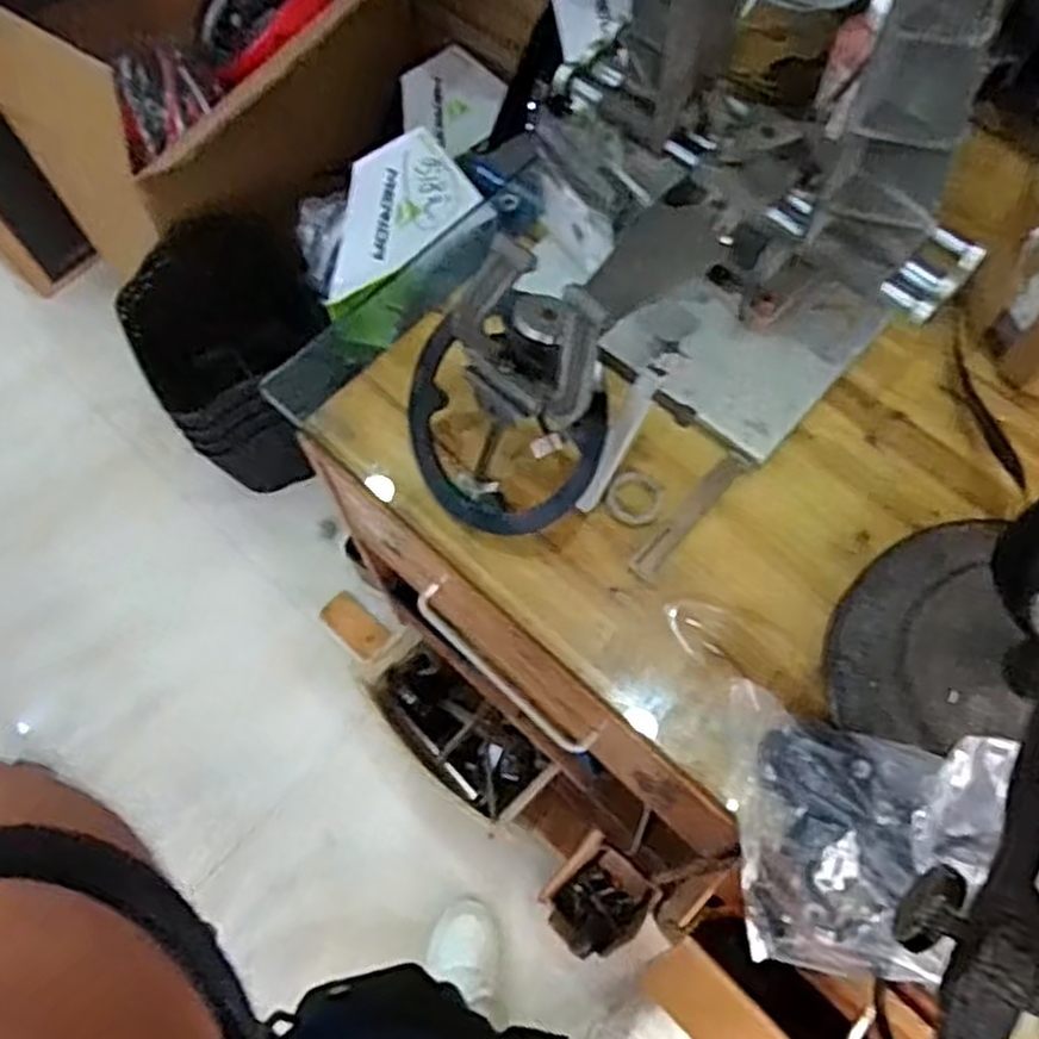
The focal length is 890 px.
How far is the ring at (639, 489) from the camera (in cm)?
70.6
